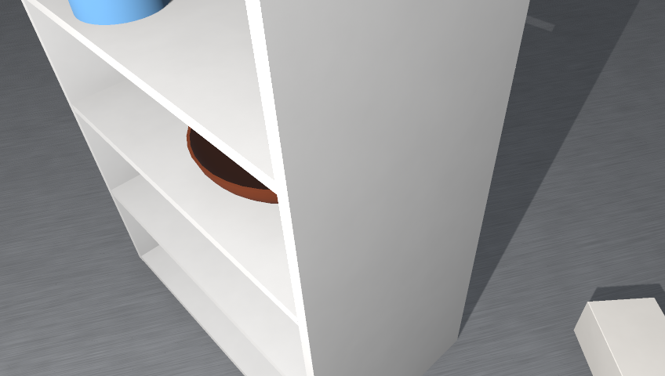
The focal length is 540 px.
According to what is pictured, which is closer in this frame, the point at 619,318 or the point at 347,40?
the point at 347,40

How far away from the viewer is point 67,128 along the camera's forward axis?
1.154 m

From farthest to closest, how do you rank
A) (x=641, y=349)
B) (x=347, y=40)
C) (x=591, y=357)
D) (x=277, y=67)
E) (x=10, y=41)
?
(x=10, y=41) > (x=591, y=357) > (x=641, y=349) > (x=347, y=40) > (x=277, y=67)

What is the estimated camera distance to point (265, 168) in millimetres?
333

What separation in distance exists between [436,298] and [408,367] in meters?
0.111

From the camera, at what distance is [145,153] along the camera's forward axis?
0.586 metres

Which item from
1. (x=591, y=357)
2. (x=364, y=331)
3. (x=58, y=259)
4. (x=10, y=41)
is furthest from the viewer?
(x=10, y=41)

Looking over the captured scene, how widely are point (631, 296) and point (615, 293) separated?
0.021 metres

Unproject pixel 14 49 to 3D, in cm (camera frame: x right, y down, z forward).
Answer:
(-84.5, -36.8, 142.6)

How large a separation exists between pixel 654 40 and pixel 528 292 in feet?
2.883

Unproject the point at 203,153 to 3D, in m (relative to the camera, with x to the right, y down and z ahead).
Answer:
(-0.127, -0.034, 0.528)

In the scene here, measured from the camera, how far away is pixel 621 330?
668 millimetres

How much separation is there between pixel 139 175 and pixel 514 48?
564 mm

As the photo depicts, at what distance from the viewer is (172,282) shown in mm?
827

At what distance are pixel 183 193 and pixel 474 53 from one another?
0.310 meters

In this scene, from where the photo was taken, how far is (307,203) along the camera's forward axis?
1.104ft

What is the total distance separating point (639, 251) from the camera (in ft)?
2.768

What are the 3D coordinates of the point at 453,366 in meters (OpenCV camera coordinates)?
(0.162, 0.239, 0.718)

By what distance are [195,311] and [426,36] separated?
1.927 feet

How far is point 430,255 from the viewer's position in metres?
0.523

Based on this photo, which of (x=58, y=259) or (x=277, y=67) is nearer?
(x=277, y=67)

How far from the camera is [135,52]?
0.448 m

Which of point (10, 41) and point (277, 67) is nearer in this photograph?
point (277, 67)
